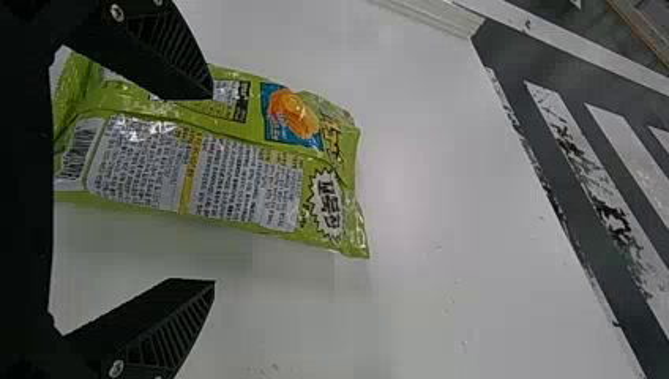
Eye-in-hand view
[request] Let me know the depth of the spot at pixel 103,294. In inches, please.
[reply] 8.3 in
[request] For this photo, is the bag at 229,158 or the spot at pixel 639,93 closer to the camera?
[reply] the bag at 229,158
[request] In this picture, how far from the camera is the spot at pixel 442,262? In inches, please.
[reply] 13.0 in
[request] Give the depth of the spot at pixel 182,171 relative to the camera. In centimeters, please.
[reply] 22.1 cm
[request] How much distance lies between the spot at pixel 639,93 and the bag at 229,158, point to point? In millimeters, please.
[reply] 4924 mm
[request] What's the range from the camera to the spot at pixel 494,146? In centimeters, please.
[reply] 47.8 cm
